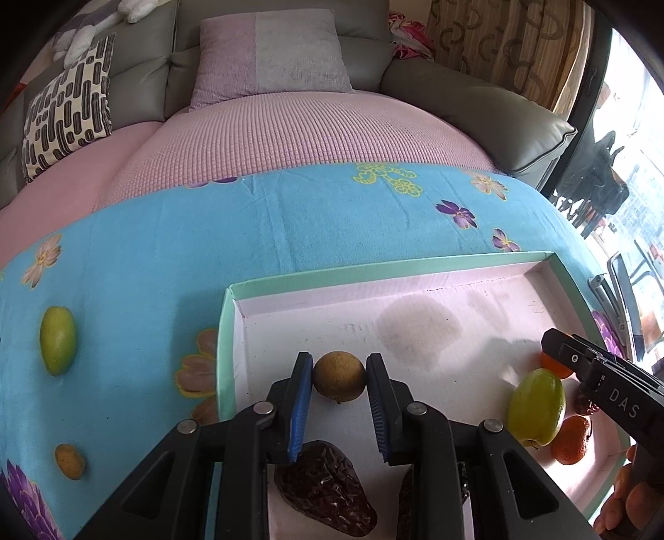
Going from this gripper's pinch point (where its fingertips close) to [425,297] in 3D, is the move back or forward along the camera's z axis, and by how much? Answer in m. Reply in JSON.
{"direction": "forward", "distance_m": 0.035}

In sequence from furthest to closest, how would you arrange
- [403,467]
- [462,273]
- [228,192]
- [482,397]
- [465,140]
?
[465,140] > [228,192] > [462,273] > [482,397] > [403,467]

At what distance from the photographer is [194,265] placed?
0.534 ft

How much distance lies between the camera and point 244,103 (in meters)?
0.384

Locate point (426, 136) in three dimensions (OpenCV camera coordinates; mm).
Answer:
(155, -271, 361)

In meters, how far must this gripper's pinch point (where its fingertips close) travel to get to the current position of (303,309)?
0.036

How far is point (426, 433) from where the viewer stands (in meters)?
0.062

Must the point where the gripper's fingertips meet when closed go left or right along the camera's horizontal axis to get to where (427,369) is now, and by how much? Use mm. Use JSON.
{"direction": "right", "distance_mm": 53}

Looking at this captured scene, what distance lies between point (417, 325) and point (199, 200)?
0.707 feet

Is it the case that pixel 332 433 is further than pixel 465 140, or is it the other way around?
pixel 465 140

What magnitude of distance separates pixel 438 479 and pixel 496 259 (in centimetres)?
16.8

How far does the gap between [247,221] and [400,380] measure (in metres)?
0.162

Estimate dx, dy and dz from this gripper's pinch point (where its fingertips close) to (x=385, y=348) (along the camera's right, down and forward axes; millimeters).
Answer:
(28, -3, 11)

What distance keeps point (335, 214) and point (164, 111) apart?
0.767 meters

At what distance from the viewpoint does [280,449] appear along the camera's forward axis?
63 millimetres

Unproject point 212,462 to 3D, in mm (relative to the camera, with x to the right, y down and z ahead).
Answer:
(-39, 54, 61)

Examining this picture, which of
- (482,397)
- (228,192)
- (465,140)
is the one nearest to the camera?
(482,397)

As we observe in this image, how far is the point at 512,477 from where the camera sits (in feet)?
0.148

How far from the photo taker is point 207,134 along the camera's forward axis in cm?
29.5

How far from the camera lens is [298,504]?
7.4 cm

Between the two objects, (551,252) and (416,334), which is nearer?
(416,334)

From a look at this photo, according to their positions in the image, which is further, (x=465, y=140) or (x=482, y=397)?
(x=465, y=140)

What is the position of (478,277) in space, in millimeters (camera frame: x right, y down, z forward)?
(111, -12, 177)

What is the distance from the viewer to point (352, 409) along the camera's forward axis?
0.120 m

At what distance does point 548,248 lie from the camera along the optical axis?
0.234 meters

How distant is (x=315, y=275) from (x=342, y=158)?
22.7 centimetres

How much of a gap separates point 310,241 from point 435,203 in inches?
5.68
